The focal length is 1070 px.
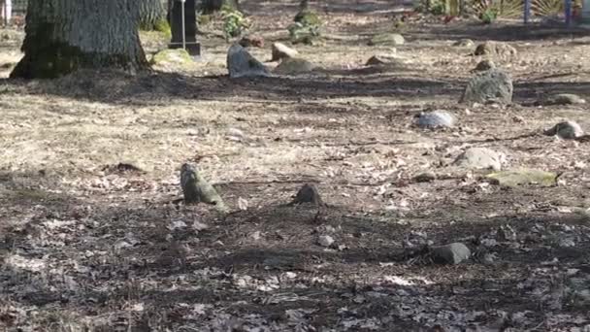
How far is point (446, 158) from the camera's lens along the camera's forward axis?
8.73 meters

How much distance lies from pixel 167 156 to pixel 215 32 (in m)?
16.0

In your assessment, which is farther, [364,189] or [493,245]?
[364,189]

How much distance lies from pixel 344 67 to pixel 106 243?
35.4 feet

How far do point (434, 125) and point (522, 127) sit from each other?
85 cm

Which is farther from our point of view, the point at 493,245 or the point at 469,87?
the point at 469,87

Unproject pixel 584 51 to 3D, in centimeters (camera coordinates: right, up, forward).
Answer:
(488, 192, 1803)

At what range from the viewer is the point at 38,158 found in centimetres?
857

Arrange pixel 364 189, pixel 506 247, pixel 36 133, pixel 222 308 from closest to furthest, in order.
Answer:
1. pixel 222 308
2. pixel 506 247
3. pixel 364 189
4. pixel 36 133

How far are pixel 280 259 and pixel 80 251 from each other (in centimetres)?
116

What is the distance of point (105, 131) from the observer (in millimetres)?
9758

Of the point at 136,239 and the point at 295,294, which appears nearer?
the point at 295,294

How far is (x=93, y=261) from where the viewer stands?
577 cm

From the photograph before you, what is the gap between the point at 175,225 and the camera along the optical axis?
6.45 m

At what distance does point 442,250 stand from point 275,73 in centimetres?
978

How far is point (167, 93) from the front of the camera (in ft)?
39.5

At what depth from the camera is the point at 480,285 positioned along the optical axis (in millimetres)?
5316

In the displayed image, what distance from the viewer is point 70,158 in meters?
8.58

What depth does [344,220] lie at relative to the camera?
6473mm

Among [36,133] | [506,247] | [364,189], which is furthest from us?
[36,133]

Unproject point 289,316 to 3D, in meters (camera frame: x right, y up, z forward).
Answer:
(-0.02, -0.68, 4.84)

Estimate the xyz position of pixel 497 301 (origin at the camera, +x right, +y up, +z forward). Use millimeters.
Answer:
(961, -643, 5086)

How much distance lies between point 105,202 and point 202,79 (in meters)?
6.53
